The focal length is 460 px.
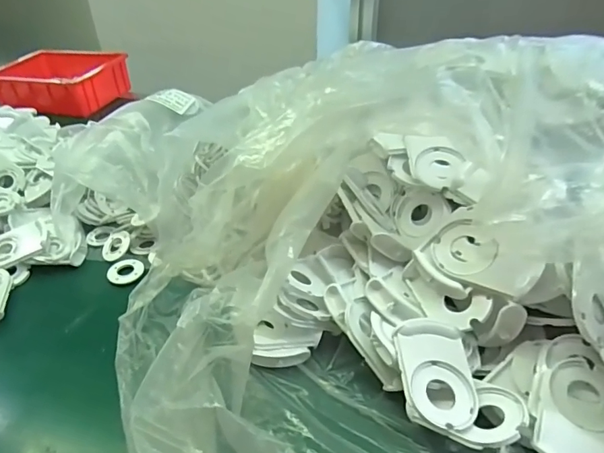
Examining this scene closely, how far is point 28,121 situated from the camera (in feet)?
2.672

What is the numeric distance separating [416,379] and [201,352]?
0.574 ft

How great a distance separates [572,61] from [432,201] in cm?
18.2

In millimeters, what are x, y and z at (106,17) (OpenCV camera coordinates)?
(-694, -733, 1546)

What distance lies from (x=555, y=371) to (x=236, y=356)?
0.801 feet

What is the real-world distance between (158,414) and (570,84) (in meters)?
0.479

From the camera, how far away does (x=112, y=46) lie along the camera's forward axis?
63.11 inches

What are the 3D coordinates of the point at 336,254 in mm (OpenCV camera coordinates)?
(33, 31, 498)

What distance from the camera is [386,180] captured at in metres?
0.540

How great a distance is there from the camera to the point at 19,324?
49.1 centimetres

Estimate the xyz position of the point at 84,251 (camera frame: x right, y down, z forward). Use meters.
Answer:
(-0.294, 0.033, 0.580)

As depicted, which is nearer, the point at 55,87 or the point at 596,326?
the point at 596,326

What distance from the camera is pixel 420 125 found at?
402 millimetres

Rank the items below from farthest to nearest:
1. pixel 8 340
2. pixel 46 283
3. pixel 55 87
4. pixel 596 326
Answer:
pixel 55 87 > pixel 46 283 > pixel 8 340 > pixel 596 326

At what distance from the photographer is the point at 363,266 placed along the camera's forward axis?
47.6 centimetres

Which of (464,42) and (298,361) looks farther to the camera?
(464,42)

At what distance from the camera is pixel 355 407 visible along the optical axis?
15.69 inches

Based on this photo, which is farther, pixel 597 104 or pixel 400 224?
pixel 400 224

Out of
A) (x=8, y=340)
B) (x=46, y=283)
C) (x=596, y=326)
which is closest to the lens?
(x=596, y=326)

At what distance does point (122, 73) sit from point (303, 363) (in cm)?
95.2

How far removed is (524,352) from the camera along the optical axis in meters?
0.404

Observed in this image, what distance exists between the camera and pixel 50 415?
15.56 inches

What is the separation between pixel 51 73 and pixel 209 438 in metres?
1.231
